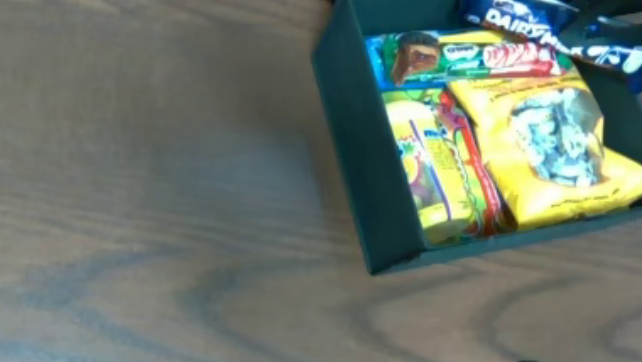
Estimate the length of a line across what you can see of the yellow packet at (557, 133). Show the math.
Physical size ≈ 9.1 cm
Edge pixels: (490, 170), (600, 111)
Size in pixels = √((600 - 490)² + (170 - 111)²) = 125 px
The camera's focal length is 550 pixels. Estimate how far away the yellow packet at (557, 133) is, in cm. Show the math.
Distance = focal length · physical size / size in pixels = 550 · 9.1 / 125 = 40.0 cm
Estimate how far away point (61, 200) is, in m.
0.375
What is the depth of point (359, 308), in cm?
38.4
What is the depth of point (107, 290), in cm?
36.2
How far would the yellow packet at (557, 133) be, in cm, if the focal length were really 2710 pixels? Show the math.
Distance = focal length · physical size / size in pixels = 2710 · 9.1 / 125 = 197.3 cm
